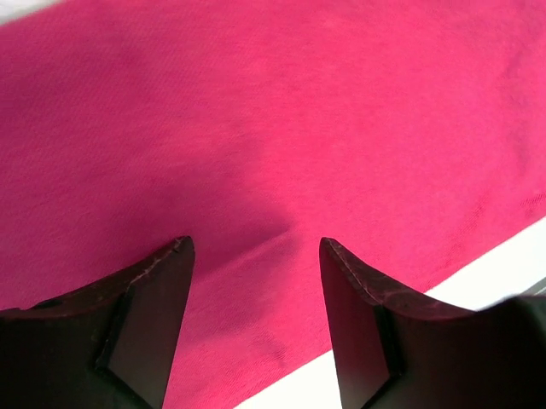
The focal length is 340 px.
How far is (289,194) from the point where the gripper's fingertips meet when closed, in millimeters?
30

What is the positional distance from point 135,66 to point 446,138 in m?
0.163

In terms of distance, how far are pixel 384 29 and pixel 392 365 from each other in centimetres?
13.6

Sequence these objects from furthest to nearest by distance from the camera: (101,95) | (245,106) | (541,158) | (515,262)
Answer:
(515,262) > (541,158) > (245,106) > (101,95)

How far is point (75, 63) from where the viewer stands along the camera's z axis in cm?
10.7

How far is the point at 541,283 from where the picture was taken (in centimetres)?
32.8

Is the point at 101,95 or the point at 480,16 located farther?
the point at 480,16

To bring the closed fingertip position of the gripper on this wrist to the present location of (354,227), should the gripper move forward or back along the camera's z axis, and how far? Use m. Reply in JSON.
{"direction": "forward", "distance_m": 0.039}

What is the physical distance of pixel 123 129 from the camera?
12.0 cm

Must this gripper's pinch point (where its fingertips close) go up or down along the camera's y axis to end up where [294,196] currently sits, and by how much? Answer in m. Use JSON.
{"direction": "up", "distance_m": 0.022}

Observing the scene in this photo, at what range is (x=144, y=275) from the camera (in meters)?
0.098

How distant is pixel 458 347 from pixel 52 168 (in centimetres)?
12.8

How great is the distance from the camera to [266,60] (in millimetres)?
130

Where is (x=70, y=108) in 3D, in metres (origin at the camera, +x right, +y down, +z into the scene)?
(-0.066, -0.033, 0.111)

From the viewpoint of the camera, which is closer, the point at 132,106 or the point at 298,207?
the point at 132,106

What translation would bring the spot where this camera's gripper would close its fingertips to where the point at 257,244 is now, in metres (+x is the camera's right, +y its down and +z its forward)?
(0.001, 0.001, 0.018)

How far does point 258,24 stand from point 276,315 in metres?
0.147

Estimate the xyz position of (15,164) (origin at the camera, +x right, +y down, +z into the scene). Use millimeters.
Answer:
(-85, -15, 112)

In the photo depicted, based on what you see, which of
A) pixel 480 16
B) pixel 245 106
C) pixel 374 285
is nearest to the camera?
pixel 374 285

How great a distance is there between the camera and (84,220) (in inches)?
5.07

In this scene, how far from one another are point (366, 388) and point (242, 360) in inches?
5.05

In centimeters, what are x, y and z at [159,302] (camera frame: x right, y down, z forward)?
(-3.5, 3.1, 10.8)

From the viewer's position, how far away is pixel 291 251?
17.7 centimetres

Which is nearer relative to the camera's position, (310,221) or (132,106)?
(132,106)

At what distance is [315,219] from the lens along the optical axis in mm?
175

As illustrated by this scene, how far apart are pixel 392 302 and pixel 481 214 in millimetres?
193

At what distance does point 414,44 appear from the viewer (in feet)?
0.496
